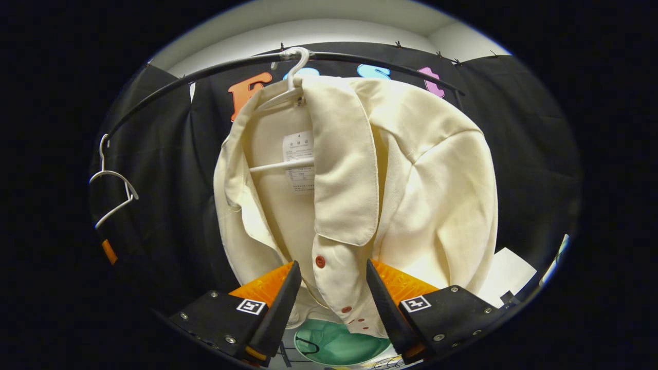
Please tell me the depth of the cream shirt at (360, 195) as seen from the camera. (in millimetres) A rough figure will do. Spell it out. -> One hundred forty-one millimetres
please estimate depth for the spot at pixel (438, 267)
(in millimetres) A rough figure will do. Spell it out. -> One hundred thirty-three millimetres
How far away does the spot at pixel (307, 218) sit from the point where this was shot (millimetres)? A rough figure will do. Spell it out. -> Two hundred twenty-five millimetres
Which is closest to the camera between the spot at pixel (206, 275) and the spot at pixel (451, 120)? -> The spot at pixel (451, 120)
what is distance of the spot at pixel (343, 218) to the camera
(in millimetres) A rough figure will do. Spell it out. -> One hundred fifty-four millimetres
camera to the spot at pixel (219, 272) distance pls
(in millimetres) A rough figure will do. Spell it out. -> Eight hundred twenty-eight millimetres
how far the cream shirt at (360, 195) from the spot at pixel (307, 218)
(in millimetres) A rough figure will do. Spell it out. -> One hundred ten millimetres
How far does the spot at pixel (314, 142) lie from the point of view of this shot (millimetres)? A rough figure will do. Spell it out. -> One hundred fifty-eight millimetres
